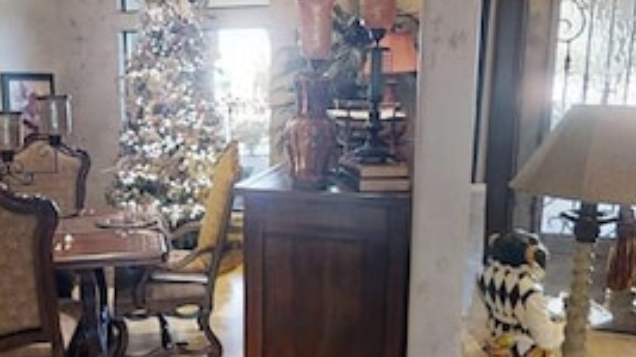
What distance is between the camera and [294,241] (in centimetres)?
196

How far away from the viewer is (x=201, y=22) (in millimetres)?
5069

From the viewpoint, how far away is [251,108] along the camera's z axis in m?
5.47

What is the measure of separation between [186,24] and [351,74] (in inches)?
128

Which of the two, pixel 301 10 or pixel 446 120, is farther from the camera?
pixel 301 10

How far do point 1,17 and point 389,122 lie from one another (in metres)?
4.15

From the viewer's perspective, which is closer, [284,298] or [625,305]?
[284,298]

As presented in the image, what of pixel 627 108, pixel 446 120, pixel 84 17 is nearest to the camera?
pixel 446 120

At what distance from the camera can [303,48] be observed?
2103 mm

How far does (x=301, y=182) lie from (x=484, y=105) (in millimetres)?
1850

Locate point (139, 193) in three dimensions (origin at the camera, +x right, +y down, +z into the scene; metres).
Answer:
(-1.56, 0.13, 4.87)

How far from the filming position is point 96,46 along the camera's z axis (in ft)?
17.7

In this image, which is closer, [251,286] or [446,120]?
[446,120]

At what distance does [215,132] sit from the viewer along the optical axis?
5.08 meters

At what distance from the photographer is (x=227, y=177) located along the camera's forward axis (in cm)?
292

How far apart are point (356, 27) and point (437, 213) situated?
938mm

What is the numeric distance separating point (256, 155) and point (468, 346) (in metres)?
2.99

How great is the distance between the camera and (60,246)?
2.60 m

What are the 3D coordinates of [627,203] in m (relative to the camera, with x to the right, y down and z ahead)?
(0.83, 0.07, 1.69)

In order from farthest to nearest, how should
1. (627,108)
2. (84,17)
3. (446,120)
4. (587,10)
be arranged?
(84,17), (587,10), (627,108), (446,120)

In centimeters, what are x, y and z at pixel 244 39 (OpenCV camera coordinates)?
(-71, -129, 536)

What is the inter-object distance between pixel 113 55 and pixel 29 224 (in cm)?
371

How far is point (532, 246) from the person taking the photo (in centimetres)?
232
